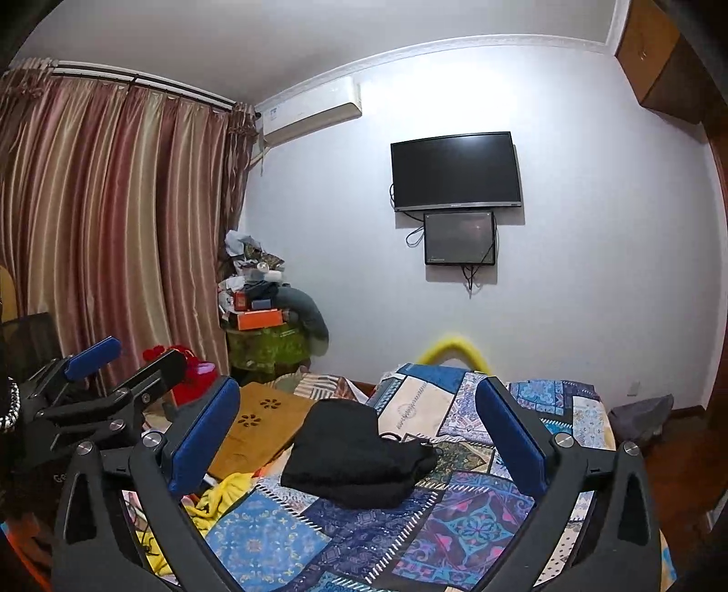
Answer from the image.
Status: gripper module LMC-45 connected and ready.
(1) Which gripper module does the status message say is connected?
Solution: The status message says module LMC-45 is connected.
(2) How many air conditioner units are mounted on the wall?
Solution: Just one
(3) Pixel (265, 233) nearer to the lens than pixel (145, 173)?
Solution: No.
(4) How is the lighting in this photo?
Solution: The room is lit well enough to see clearly, though the edges and corners of the picture are darker.
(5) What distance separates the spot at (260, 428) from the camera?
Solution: That's 0.77 m.
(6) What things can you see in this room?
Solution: There is a bed with a patchwork-patterned cover, folded black clothing, striped curtains, a wall-mounted screen, an air conditioner, a pile of items in the corner and a wooden cabinet.
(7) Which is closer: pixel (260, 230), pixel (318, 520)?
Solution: The nearer one is pixel (318, 520).
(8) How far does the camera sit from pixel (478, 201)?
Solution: About 1.31 m from the camera.
